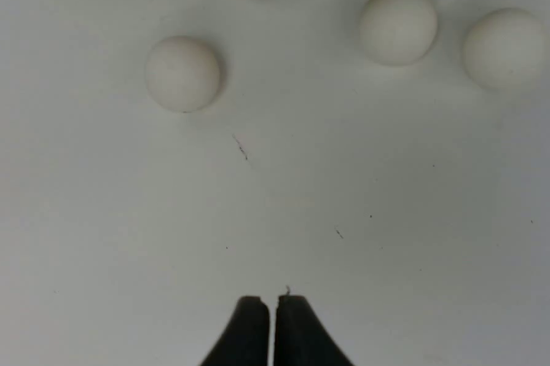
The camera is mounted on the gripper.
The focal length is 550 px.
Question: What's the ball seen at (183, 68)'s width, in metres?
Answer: 0.039 metres

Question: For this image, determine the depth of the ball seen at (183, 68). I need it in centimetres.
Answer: 28.2 centimetres

